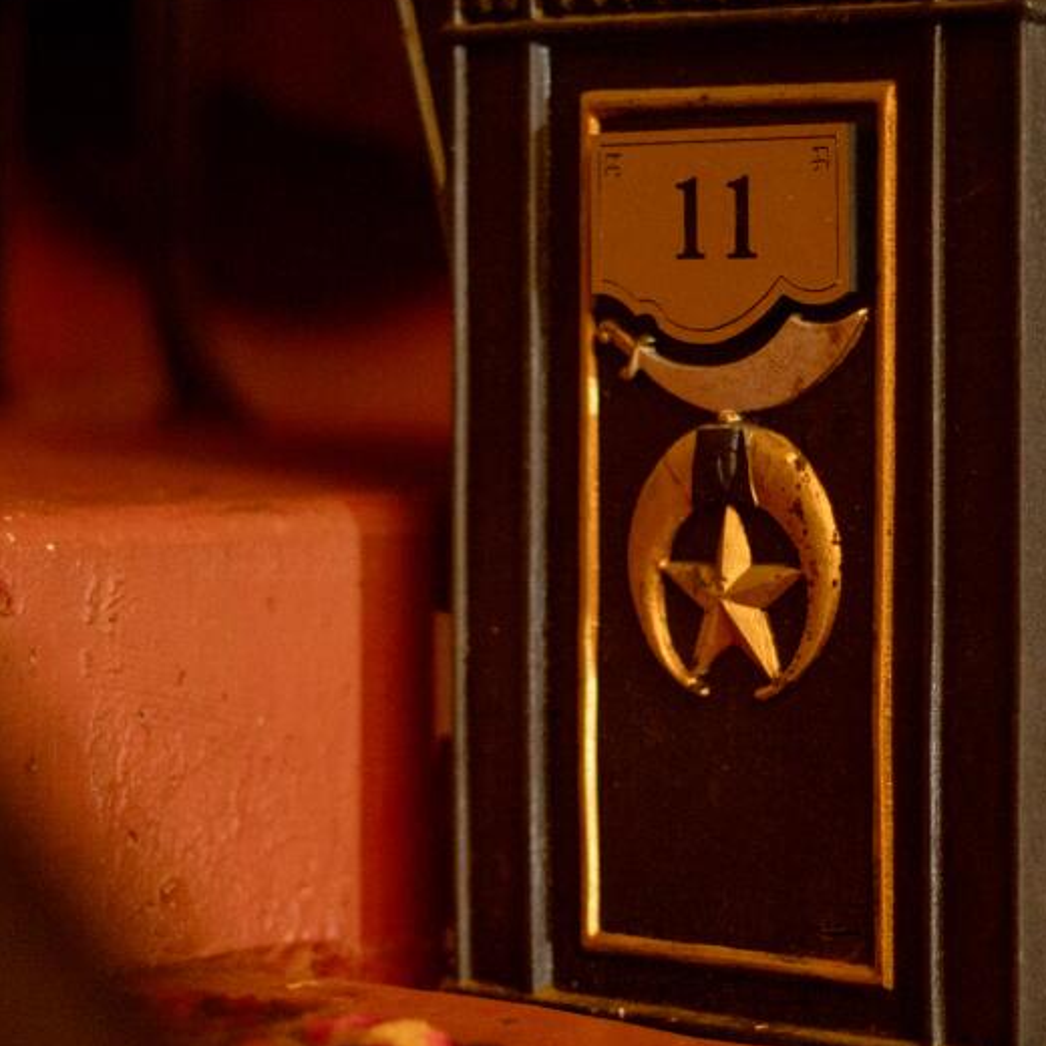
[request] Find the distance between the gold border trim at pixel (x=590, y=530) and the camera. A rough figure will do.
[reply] 6 ft
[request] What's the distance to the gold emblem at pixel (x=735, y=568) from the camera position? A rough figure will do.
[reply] 6 ft
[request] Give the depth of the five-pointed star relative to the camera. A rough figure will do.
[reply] 6 ft
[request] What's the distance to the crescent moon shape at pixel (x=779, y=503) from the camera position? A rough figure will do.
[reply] 6 ft
